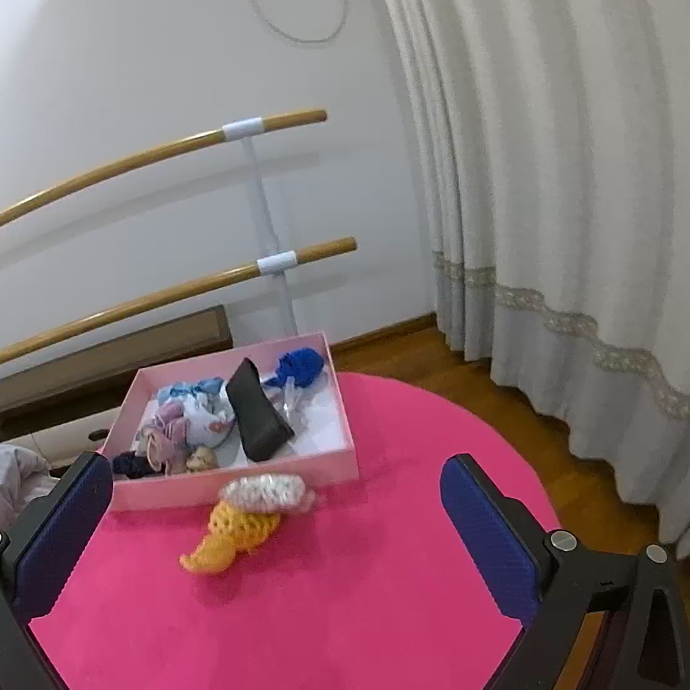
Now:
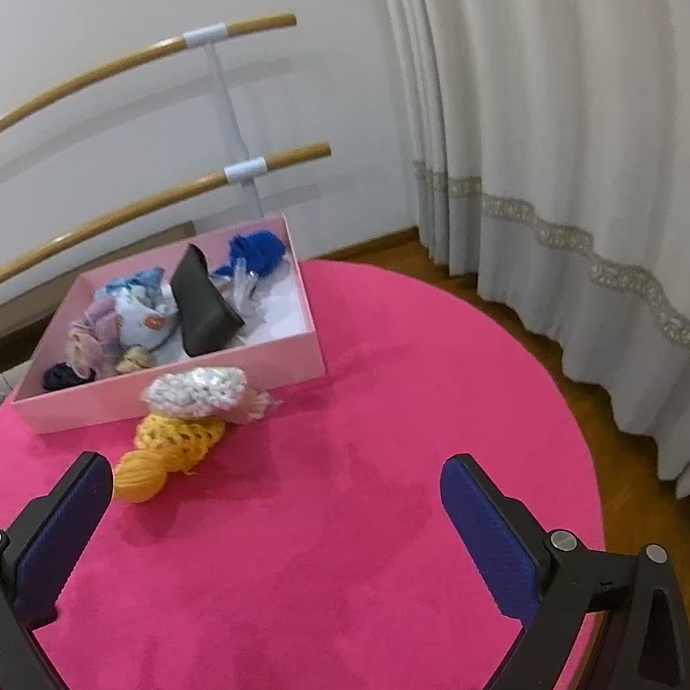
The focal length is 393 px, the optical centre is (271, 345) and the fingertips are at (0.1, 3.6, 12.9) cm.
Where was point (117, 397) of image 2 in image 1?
[190, 490]
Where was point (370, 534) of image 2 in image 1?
[395, 597]
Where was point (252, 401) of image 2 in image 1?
[303, 498]
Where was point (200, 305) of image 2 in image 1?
[257, 416]
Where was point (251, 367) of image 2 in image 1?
[303, 473]
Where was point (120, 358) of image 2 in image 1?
[189, 456]
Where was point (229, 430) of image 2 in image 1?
[283, 520]
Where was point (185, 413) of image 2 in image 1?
[255, 508]
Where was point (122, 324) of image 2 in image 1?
[190, 427]
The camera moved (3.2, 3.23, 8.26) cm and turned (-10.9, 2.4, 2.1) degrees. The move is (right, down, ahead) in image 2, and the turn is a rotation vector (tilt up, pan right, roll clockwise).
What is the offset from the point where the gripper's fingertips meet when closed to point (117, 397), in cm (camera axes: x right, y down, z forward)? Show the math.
Same point in image 1: (190, 490)
Lens distortion: small
With the camera's turn undone = (190, 490) rotated by (10.9, -2.4, -2.1) degrees = (181, 414)
Disparity in x = 181 - 117 = 64 px
Pixels from centre = 181 - 271 = -90 px
Depth = (focal length * move right - pixels from centre * move ahead) / disparity = (393 * 3.2 - (-90) * 8.26) / 64 = (1257.6 - (-743.4)) / 64 = 2001 / 64 = 31.3 cm
Right of the camera ≈ -13.1 cm
Down from the camera ≈ 4.4 cm
Offset = (right, down, depth) - fingertips = (-13.1, 4.4, 31.3) - (0.1, 3.6, 12.9) = (-13.2, 0.8, 18.4) cm
If I closed now, would that point be between the fingertips? no
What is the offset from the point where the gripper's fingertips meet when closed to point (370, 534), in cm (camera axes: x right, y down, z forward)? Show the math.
Same point in image 1: (395, 597)
Lens distortion: too large to triangulate
Depth ≈ 20.1 cm
Right of the camera ≈ 5.6 cm
Down from the camera ≈ 10.8 cm
Offset = (right, down, depth) - fingertips = (5.6, 10.8, 20.1) - (0.1, 3.6, 12.9) = (5.5, 7.2, 7.2) cm
If I closed now, would that point be between the fingertips? no
